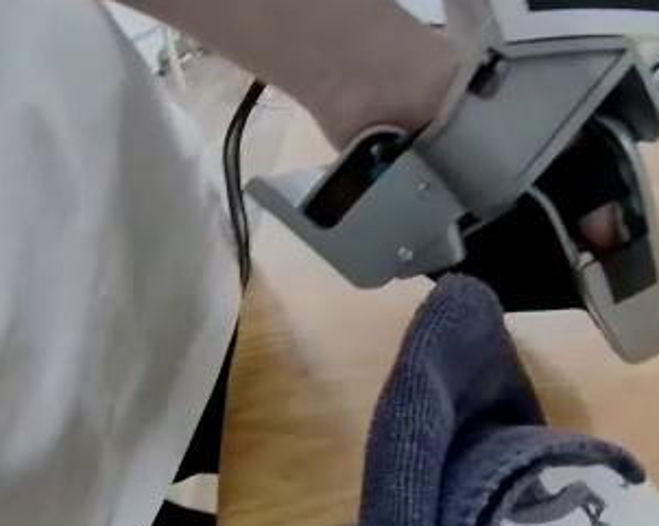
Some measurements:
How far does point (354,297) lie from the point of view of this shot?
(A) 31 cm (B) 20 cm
B
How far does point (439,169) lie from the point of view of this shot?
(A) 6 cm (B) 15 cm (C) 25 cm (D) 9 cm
D
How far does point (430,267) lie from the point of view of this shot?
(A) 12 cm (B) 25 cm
A
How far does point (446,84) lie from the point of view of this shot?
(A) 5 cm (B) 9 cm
B
